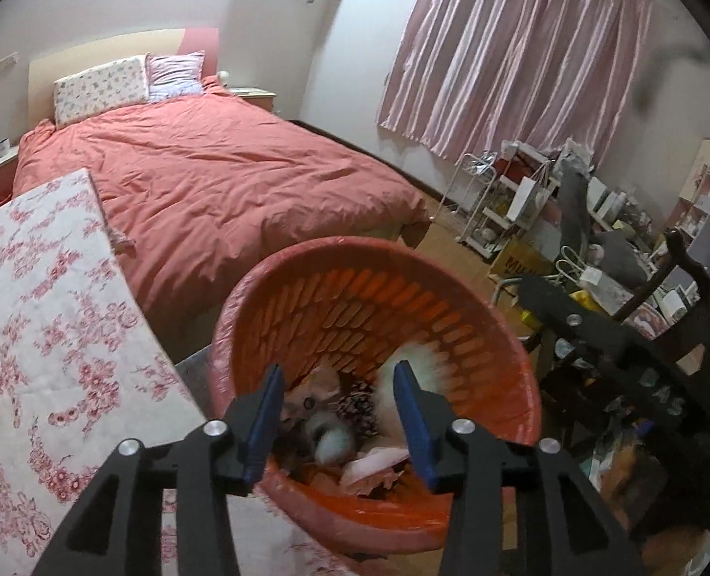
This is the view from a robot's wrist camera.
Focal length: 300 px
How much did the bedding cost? I can't tell its price from a photo.
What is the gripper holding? Nothing that can be seen
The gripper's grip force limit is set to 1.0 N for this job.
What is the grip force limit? The grip force limit is 1.0 N.
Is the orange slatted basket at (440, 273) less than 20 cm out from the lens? nope
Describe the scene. A bedroom is seen past a gripper's dark fingers, with an orange slatted basket holding a few soft-looking items in front. A bed with a coral duvet stands behind it, and a surface with a red floral pattern is at the left. Striped pink curtains hang over a cluttered area of shelves and other things on the right.
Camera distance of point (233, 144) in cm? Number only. 103.0
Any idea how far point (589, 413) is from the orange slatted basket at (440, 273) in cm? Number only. 84.6
